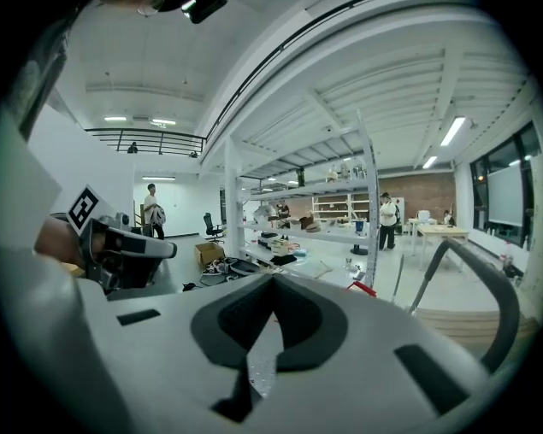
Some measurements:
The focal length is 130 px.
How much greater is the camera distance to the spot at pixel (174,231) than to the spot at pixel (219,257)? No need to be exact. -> My estimate is 8ft.
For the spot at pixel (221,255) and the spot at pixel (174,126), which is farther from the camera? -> The spot at pixel (174,126) is the more distant one.
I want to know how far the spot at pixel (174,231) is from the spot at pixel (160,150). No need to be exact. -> ~11ft
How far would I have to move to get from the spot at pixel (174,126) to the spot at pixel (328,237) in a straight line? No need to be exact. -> About 30ft, straight-line.
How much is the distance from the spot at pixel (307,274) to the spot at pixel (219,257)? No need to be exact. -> They're about 5ft apart.
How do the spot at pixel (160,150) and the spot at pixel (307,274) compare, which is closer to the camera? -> The spot at pixel (307,274), by the look of it.
